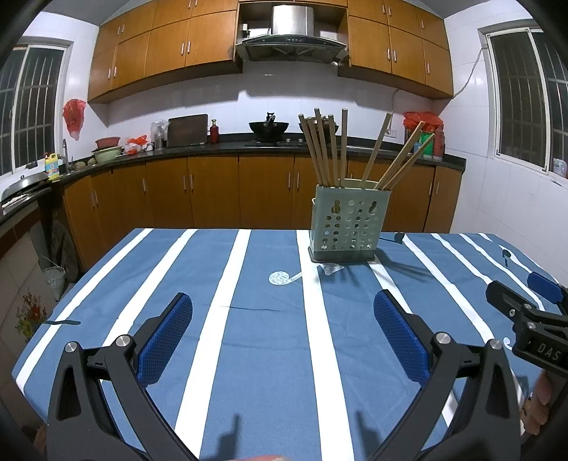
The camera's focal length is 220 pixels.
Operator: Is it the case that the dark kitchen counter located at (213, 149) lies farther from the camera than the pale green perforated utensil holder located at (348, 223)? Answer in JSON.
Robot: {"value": true}
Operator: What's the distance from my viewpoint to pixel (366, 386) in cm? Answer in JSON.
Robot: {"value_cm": 17.3}
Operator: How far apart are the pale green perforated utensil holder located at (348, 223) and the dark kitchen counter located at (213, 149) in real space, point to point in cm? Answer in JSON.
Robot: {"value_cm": 132.1}
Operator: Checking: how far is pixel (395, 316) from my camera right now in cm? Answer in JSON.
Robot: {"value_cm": 8.3}
